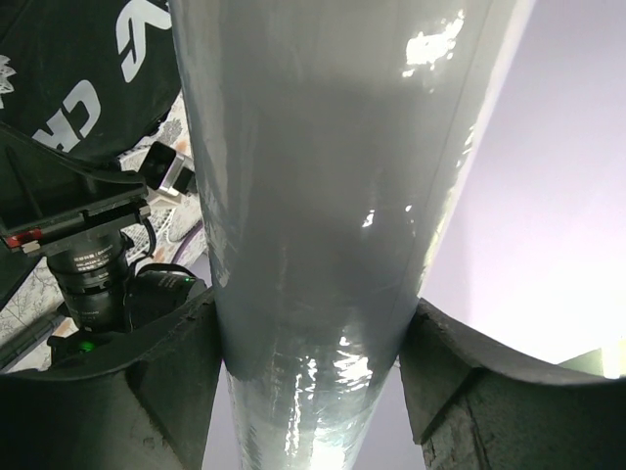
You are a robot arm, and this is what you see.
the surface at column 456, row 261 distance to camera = 81.2 cm
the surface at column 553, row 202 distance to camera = 63.4 cm
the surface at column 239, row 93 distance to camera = 6.5 cm
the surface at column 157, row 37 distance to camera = 40.5 cm
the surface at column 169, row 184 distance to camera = 34.2 cm
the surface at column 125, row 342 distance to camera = 8.7 cm
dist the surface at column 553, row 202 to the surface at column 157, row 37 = 63.2 cm
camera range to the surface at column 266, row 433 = 13.7 cm
